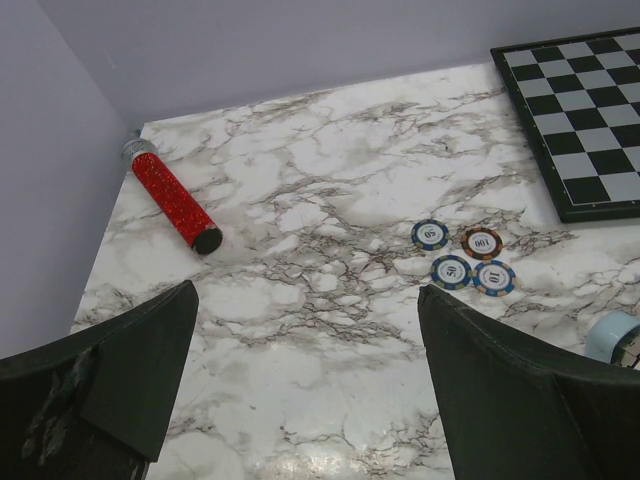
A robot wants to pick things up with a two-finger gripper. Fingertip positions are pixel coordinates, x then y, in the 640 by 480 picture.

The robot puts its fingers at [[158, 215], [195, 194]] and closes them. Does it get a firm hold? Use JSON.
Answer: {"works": true}

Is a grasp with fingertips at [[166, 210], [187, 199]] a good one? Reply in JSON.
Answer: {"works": false, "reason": "too_narrow"}

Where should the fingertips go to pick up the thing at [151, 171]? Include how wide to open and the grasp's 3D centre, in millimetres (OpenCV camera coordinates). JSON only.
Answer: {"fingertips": [[153, 213], [193, 188]], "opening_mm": 60, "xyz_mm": [-195, -58, 512]}

